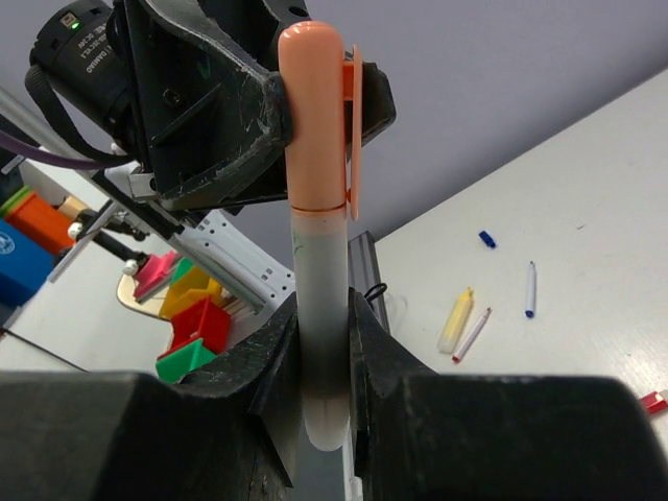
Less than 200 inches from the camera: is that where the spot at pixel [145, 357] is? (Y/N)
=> Y
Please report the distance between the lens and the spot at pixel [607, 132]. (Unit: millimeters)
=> 637 millimeters
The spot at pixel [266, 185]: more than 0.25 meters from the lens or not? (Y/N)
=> N
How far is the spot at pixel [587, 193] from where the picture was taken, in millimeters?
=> 584 millimeters
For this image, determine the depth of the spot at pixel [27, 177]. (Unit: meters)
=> 2.68 meters
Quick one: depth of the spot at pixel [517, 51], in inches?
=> 26 inches
